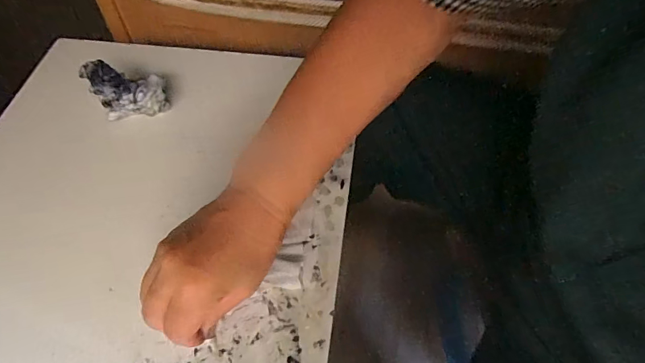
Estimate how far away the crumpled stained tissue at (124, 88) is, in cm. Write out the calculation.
Edges: (78, 75), (170, 99)
Physical size ≈ 9.9 cm
Size in the image = √((170 − 78)² + (99 − 75)²) = 95 px
Focal length ≈ 400 px
Distance = focal length × physical size / size in the image = 400 × 9.9 / 95 = 41.7 cm
